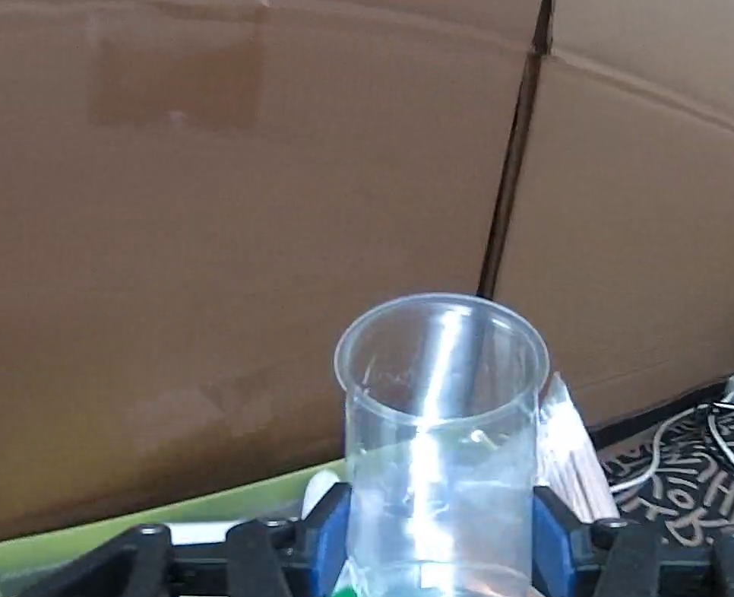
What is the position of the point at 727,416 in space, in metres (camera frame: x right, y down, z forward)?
(0.389, 0.121, 0.512)

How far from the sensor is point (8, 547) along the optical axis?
0.20 meters

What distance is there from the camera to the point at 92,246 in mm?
194

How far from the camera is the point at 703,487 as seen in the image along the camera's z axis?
1.319 feet

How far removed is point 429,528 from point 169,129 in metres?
0.16

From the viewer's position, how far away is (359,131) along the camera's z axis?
232mm

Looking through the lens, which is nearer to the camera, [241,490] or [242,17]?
[242,17]

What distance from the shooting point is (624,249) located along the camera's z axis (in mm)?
358

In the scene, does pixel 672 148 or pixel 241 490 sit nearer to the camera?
pixel 241 490

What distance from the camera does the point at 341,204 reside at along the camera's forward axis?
243 mm

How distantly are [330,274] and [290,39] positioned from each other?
0.346ft

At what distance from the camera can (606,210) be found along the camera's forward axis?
330 mm

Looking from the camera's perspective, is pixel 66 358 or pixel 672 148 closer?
pixel 66 358

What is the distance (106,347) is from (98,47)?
115 mm

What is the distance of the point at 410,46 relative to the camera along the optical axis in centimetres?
22.5

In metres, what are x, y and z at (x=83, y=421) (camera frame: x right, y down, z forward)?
(-0.123, 0.049, 0.217)

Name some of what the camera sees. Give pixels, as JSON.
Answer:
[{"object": "clear plastic cup", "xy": [441, 474]}]

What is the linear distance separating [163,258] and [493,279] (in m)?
0.18
